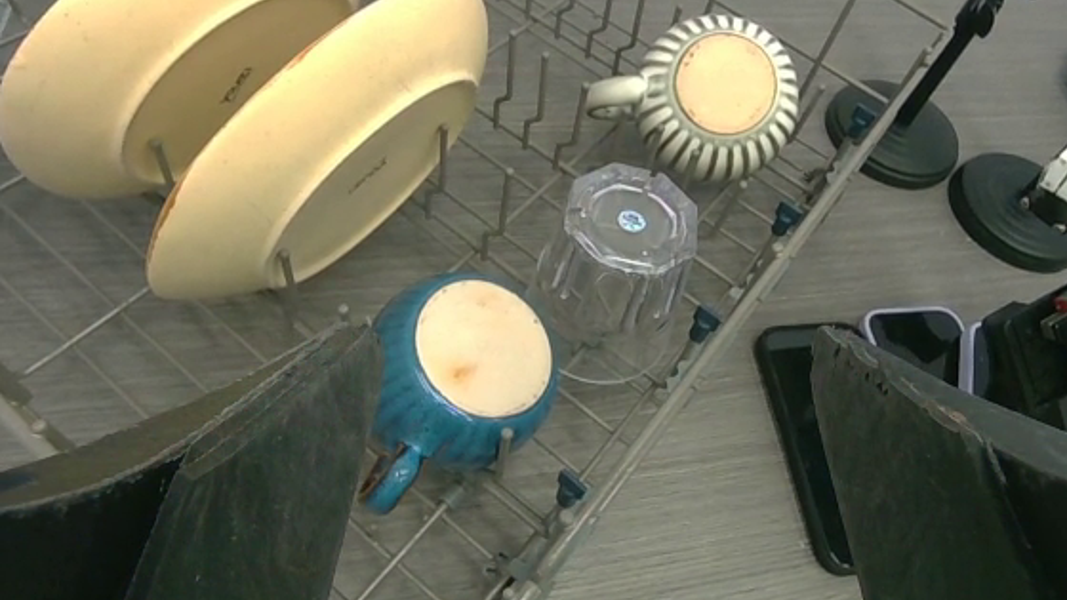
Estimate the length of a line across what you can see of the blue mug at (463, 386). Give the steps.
Physical size ≈ 8.2 cm
Opposite edges: (456, 468), (474, 272)
Size in the image = √((474 − 456)² + (468 − 272)²) = 197 px
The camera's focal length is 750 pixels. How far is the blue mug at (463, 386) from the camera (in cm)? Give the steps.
Depth = focal length × physical size ÷ size in the image = 750 × 8.2 ÷ 197 = 31.2 cm
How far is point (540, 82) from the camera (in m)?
0.57
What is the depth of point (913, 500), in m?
0.10
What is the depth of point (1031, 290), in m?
0.55
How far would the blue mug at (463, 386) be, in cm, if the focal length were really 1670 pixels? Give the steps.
Depth = focal length × physical size ÷ size in the image = 1670 × 8.2 ÷ 197 = 69.5 cm
